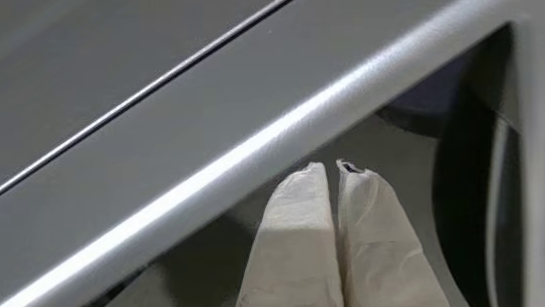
Q: What's the camera's distance to the surface at (222, 129)?
1: 8.2 cm
2: 13.2 cm
A: 2
Q: Between the surface at (127, 60) and the surface at (28, 115), how far is it?
1: 4.3 cm
2: 2.6 cm
A: 2
Q: If I drew a straight line from the surface at (254, 170) to the surface at (299, 105), how long would it be?
A: 1.6 cm.
Q: Who's farther from the camera here, the surface at (127, 60) or the surface at (254, 170)?
1: the surface at (127, 60)
2: the surface at (254, 170)
A: 1
